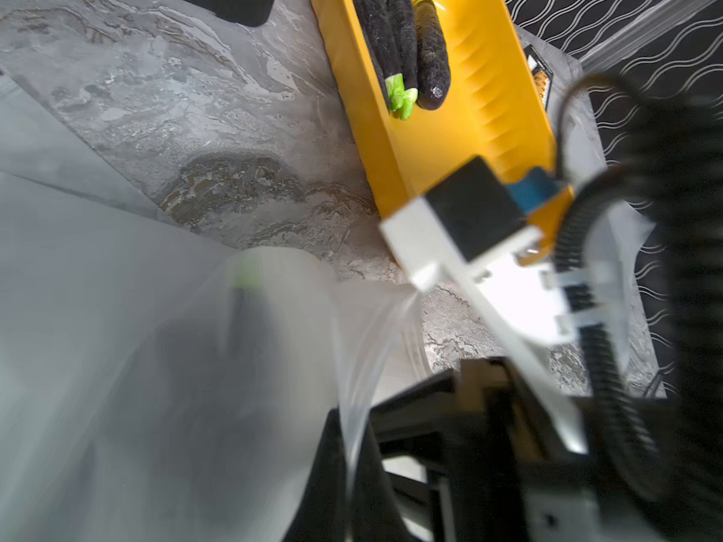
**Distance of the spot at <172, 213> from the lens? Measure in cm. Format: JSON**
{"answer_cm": 21.3}

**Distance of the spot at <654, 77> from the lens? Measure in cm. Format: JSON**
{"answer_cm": 58.3}

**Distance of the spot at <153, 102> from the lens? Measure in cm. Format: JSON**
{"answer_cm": 21.7}

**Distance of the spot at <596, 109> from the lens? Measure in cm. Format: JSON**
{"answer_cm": 65.9}

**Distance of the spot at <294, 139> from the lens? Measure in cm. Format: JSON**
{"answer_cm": 27.1}

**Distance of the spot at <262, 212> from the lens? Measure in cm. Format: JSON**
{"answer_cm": 24.6}

